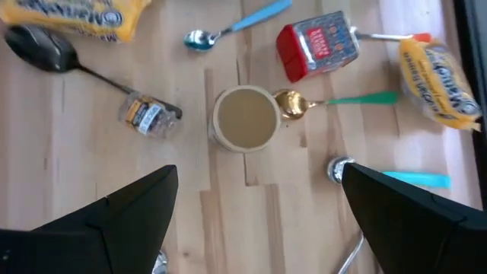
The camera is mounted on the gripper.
**Say which is more distant from the camera: the spoon at (200, 39) or the seasoning jar at (144, 114).**
The spoon, it's more distant.

**width check, the seasoning jar at (144, 114) vs 9 cm: is it wider
True or false?**
false

